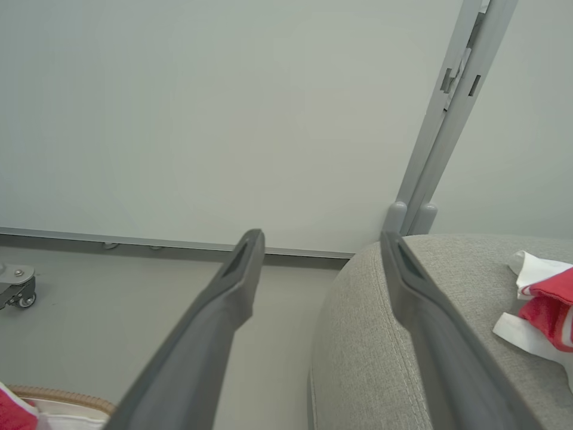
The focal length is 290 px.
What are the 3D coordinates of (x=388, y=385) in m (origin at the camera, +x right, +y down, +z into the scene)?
(0.081, 0.136, 0.226)

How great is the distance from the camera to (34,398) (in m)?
0.353

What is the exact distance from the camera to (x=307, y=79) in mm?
473

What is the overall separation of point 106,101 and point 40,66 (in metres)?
0.105

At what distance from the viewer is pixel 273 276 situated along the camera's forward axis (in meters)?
0.716

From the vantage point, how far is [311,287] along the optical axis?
69.4 cm

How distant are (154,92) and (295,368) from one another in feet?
1.766

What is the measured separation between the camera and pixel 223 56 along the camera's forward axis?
0.459 m

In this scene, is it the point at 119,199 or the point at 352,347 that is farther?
the point at 119,199

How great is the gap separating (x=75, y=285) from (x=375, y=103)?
0.715m

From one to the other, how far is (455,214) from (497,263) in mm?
363

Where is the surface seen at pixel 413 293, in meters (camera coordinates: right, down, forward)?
(0.034, 0.021, 0.076)

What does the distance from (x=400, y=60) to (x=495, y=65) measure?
0.529 ft

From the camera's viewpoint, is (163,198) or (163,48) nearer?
(163,48)

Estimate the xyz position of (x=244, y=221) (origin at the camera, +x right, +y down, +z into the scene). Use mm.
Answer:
(-89, 14, 642)

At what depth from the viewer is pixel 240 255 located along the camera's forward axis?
0.097 metres

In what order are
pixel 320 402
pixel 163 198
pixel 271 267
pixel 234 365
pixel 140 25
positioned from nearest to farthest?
pixel 320 402 < pixel 140 25 < pixel 234 365 < pixel 163 198 < pixel 271 267

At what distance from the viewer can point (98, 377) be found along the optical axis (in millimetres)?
506

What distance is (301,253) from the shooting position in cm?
69.2

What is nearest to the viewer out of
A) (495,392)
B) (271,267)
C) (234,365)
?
(495,392)

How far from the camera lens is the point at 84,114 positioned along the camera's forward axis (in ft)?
1.700

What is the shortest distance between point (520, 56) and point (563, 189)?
0.322 metres
